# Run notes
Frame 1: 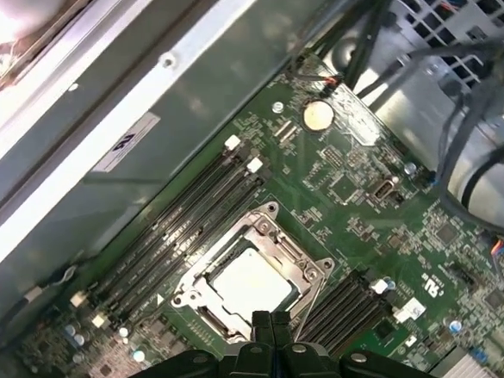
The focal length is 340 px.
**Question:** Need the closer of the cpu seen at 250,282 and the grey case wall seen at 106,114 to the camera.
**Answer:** the grey case wall

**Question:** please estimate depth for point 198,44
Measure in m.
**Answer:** about 0.089 meters

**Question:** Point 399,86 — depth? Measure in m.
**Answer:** about 0.251 meters

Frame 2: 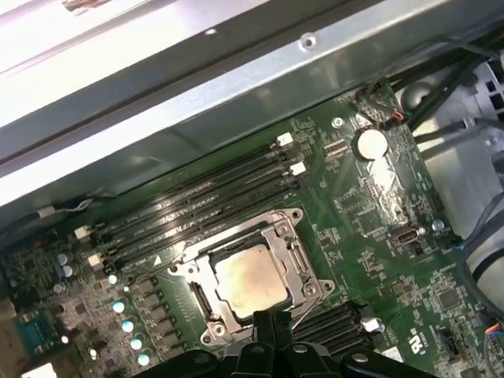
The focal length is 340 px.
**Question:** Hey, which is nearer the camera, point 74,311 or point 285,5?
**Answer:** point 285,5

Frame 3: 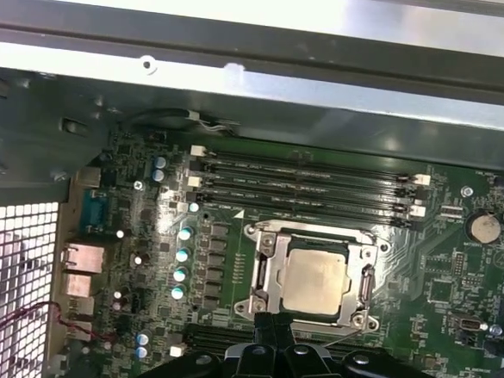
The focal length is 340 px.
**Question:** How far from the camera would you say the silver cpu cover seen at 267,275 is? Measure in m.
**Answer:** about 0.233 meters

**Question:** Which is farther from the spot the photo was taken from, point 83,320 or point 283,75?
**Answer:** point 83,320

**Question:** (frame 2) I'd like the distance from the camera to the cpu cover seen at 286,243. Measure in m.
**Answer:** about 0.235 meters

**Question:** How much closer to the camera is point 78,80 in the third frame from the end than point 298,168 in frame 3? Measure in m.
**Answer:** 0.149 meters

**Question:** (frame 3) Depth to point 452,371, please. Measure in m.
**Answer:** about 0.241 meters

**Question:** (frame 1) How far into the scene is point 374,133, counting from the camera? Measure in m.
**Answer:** about 0.238 meters

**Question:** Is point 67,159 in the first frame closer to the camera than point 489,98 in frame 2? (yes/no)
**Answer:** yes

